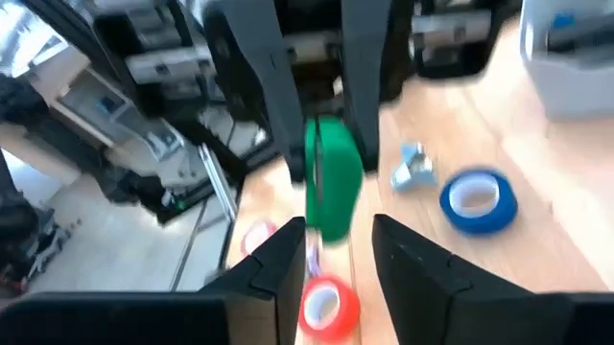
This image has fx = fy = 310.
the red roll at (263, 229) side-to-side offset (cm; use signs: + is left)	7.6
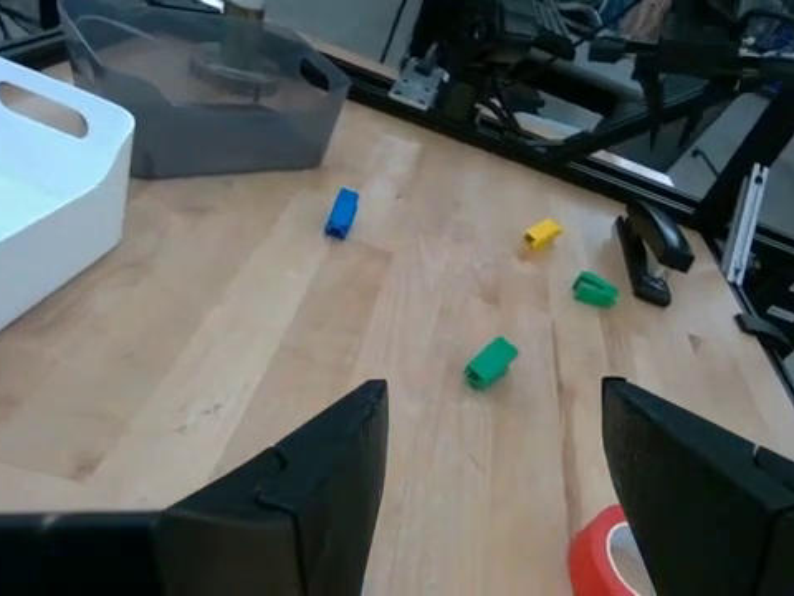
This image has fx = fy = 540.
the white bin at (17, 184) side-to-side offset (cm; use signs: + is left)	28.9
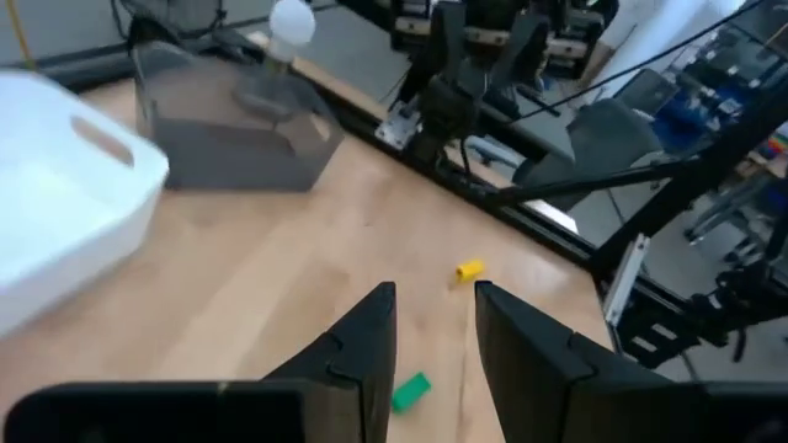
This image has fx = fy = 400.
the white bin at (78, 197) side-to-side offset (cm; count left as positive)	27.7
